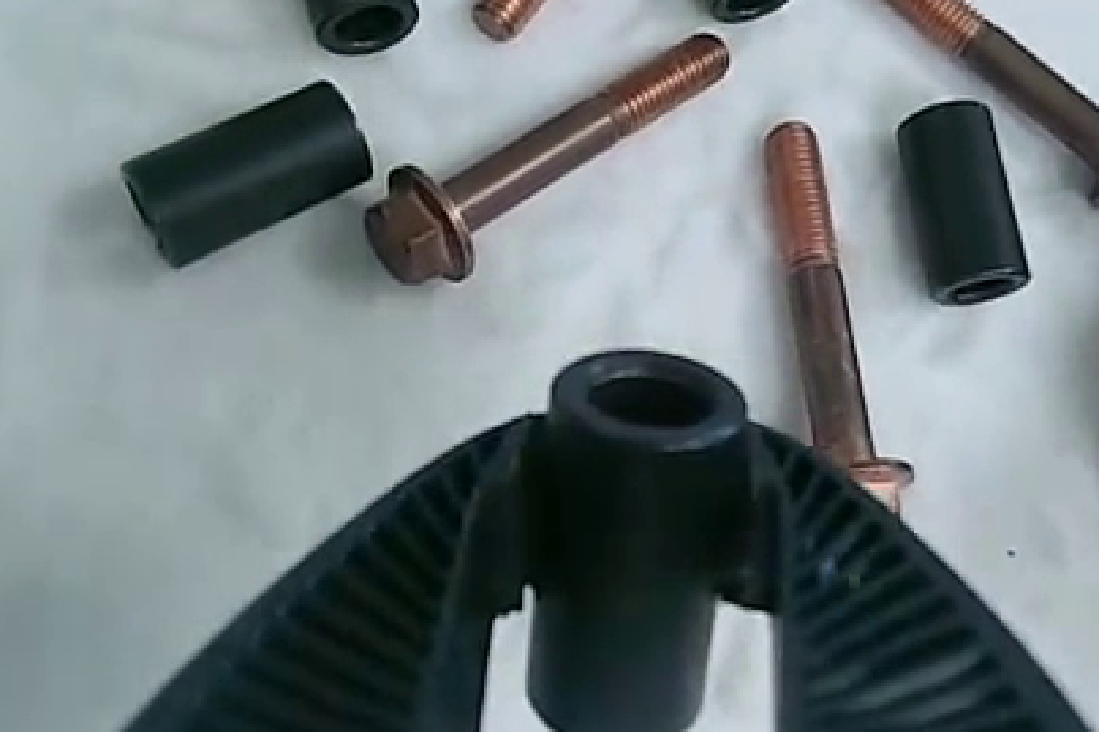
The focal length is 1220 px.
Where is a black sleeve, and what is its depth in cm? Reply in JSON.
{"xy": [637, 572], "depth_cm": 12.3}
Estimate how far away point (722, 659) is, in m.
0.195
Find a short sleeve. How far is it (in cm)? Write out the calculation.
Location: (964, 200)
Opposite edges: (936, 103), (983, 299)
Size in pixels = sqrt((983 - 936)**2 + (299 - 103)**2) = 202 px
Actual size ~ 3.7 cm
Depth = focal length * actual size / size in pixels = 1220 * 3.7 / 202 = 22.3 cm
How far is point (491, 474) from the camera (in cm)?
12.0
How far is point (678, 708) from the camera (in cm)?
13.3
